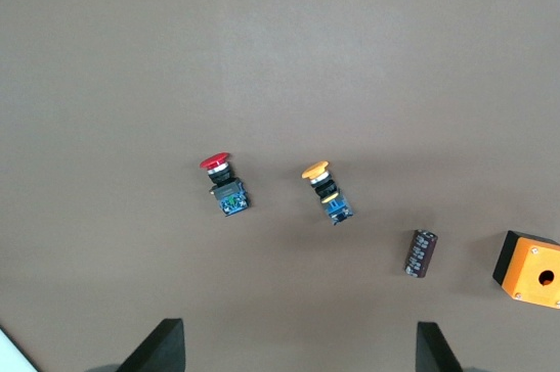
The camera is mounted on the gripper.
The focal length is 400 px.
Please give the horizontal and the vertical move that line up the jaws with the red-capped button.
1: left by 13.1 cm, down by 5.4 cm 2: right by 13.1 cm, up by 5.4 cm 3: left by 13.1 cm, up by 5.4 cm 4: right by 13.1 cm, down by 5.4 cm
Answer:
3
how far till the fingertips are even with the red-capped button
1: 20.2 cm 2: 34.8 cm 3: 60.0 cm 4: 11.7 cm
Answer:
2
